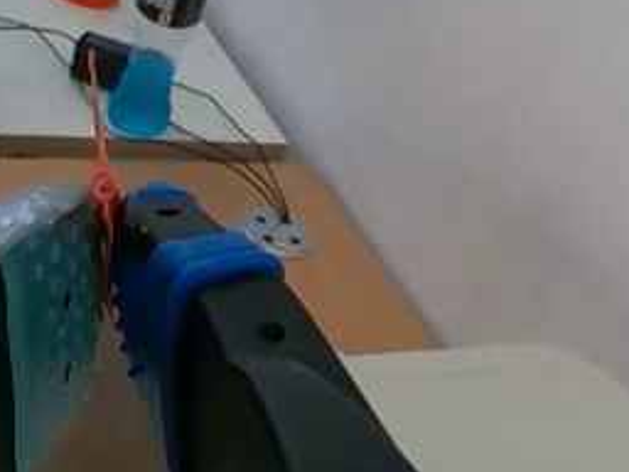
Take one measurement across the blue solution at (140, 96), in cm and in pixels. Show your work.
Real size ≈ 9.4 cm
Edges: (138, 139), (144, 50)
Size in pixels = √((144 − 138)² + (139 − 50)²) = 89 px
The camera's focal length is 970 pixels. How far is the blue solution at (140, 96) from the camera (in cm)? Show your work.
Depth = focal length × real size / size in pixels = 970 × 9.4 / 89 = 102.4 cm
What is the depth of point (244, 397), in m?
0.082
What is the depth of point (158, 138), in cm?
102.7
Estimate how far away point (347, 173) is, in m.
1.026
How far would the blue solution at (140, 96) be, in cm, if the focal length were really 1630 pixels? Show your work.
Depth = focal length × real size / size in pixels = 1630 × 9.4 / 89 = 172.2 cm
